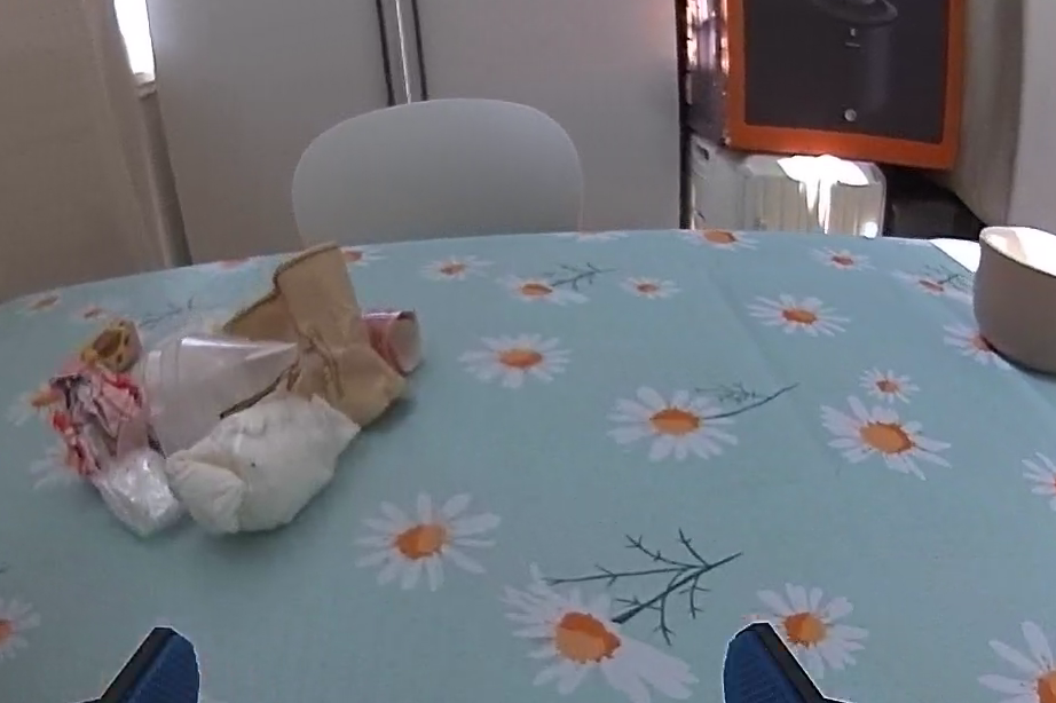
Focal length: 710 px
If the two vertical halves of the frame changed places, would the cream mug be found to the left of the centre line?
(a) yes (b) no
(a) yes
Which way would a fan aimed from the white tissue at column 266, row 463 at the cream mug push the air, right or left as seen by the camera?
(a) left (b) right
(b) right
If the image is read out row by row starting from the top, is the white tissue reached after the cream mug?
(a) no (b) yes
(b) yes
